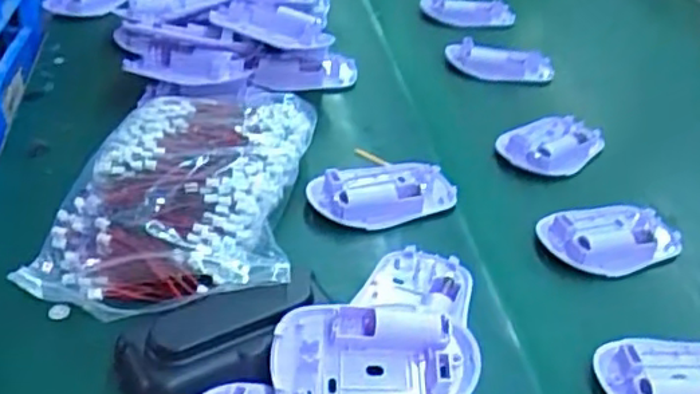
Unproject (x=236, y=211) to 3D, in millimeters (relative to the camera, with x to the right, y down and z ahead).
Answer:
(-64, 8, 424)

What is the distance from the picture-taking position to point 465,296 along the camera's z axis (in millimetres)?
406

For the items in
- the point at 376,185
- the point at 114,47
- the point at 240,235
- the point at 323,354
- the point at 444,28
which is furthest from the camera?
the point at 444,28

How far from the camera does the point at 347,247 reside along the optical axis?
1.482 ft

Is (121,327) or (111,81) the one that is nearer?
(121,327)

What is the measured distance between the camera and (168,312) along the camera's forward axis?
378mm

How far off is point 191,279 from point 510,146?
259mm

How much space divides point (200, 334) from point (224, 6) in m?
0.327

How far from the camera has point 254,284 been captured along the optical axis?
377 millimetres

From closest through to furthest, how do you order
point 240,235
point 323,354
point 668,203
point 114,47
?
point 323,354 < point 240,235 < point 114,47 < point 668,203

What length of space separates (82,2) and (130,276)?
37.4cm

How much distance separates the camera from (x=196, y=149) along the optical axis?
1.462ft

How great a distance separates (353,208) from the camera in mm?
457

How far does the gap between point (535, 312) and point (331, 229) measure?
5.13 inches

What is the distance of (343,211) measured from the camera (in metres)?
0.456

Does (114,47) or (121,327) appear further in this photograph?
(114,47)

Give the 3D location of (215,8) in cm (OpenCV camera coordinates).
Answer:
(-10.6, -14.8, 58.7)

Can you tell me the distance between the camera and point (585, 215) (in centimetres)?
48.8

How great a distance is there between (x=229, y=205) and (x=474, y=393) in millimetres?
168

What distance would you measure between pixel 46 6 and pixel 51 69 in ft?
0.333

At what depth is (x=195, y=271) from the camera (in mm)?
397

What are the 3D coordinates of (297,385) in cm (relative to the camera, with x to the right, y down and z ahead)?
(-2.5, 8.7, 34.6)
